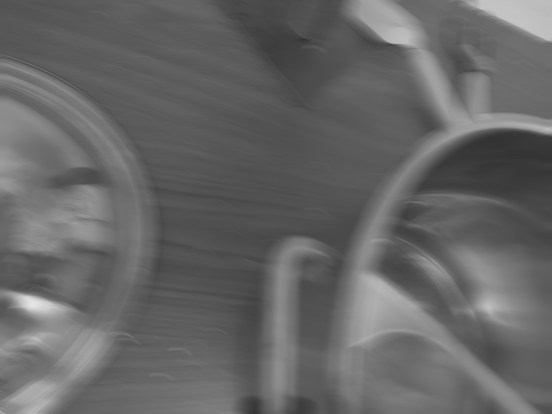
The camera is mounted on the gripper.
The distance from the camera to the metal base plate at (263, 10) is 38 centimeters.
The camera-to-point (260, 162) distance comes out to 32 centimeters.
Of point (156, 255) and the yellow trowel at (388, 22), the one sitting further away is the yellow trowel at (388, 22).
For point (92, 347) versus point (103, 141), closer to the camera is point (92, 347).
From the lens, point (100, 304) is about 23 centimeters away.
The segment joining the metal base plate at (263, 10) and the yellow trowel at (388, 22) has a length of 16 centimeters.
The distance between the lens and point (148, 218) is 26 centimeters.
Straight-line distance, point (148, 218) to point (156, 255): 3 centimeters.
